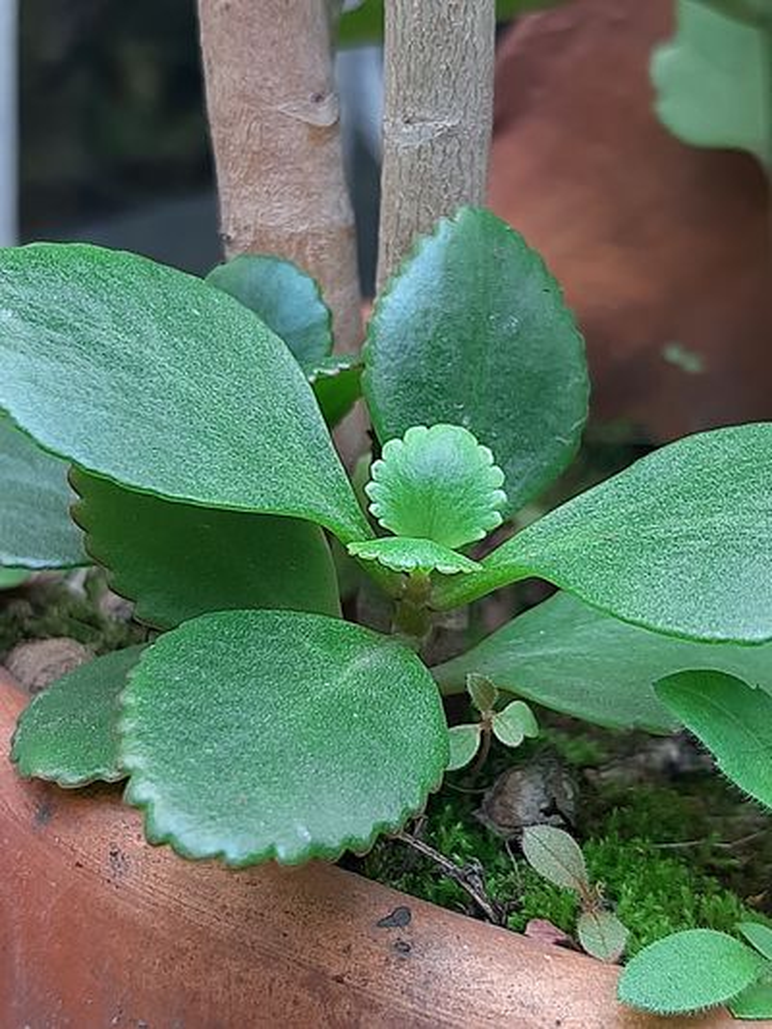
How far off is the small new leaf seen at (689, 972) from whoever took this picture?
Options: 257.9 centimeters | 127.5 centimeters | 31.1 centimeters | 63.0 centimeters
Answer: 31.1 centimeters
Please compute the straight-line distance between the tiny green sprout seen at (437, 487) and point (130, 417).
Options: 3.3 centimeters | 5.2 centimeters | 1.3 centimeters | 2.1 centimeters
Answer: 5.2 centimeters
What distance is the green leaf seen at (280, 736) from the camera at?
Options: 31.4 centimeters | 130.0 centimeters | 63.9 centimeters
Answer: 31.4 centimeters
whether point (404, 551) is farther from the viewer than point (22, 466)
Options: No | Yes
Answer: No
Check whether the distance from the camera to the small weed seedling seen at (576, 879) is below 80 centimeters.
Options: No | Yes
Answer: Yes
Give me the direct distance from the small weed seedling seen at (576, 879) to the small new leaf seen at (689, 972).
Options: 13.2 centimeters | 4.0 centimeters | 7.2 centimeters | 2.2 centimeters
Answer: 4.0 centimeters
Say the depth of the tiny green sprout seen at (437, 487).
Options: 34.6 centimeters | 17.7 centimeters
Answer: 34.6 centimeters
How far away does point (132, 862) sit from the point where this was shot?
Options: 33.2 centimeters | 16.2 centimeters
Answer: 33.2 centimeters
